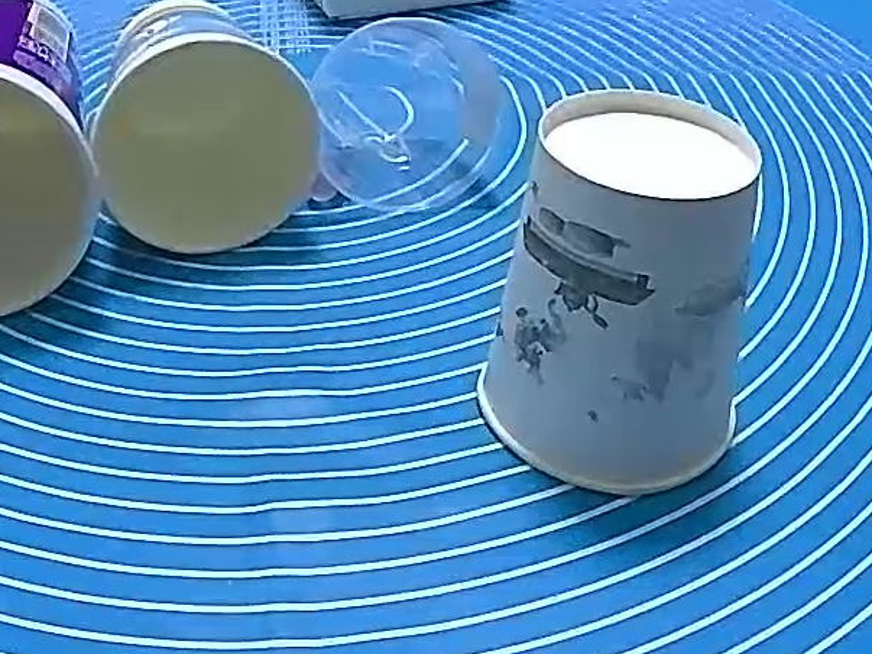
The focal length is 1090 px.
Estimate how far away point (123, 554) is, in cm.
24.4
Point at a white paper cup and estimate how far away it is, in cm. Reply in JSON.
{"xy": [609, 371], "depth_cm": 23.4}
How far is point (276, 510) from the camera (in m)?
0.25
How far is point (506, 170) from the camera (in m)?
0.36
